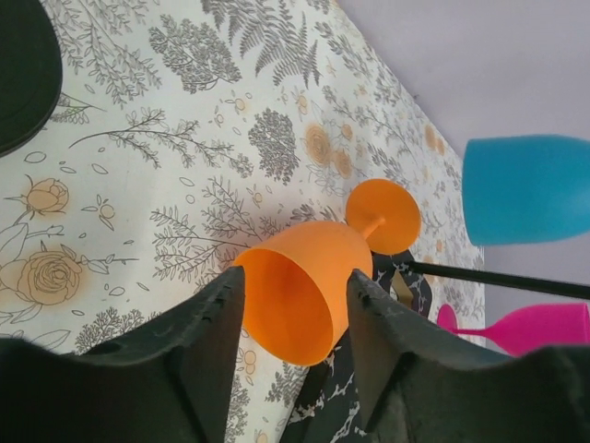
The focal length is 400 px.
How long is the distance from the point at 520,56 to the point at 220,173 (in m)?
0.41

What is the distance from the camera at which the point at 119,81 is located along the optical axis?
0.763 ft

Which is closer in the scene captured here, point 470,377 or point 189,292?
point 470,377

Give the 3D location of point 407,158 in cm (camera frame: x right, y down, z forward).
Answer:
(14.8, -8.3, 52.4)

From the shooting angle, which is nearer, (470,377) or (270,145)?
(470,377)

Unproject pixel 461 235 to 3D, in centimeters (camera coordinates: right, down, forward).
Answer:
(27.5, 2.4, 65.2)

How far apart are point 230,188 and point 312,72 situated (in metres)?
0.17

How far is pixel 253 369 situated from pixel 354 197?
0.593 feet

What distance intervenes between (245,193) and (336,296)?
110mm

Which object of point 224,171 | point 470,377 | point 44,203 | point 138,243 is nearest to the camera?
point 470,377

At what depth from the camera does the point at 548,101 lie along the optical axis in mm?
541

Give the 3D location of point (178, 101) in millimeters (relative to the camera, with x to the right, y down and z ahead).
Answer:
(-77, -79, 262)

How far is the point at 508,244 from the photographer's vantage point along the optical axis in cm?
29.0

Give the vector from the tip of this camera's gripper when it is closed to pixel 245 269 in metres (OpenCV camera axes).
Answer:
(-0.031, 0.011, 0.110)

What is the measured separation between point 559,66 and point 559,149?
0.30 metres

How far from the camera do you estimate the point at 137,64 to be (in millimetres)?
243

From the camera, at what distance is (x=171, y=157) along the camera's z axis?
0.25 metres

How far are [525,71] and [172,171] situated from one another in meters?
0.47

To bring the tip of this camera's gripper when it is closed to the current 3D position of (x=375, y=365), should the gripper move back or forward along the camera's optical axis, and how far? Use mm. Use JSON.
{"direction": "back", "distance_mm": 63}

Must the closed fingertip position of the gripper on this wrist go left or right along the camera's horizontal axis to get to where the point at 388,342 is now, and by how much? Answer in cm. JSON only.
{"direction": "right", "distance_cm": 1.9}

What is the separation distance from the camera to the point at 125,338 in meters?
0.08

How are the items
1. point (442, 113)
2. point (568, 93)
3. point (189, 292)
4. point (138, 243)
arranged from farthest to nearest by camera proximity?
point (442, 113)
point (568, 93)
point (189, 292)
point (138, 243)

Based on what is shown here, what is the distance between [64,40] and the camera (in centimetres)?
21.2

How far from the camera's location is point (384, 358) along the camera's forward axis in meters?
0.08

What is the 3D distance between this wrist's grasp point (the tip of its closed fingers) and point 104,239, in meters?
0.12

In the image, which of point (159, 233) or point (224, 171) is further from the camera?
point (224, 171)

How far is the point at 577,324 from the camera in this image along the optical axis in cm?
43.2
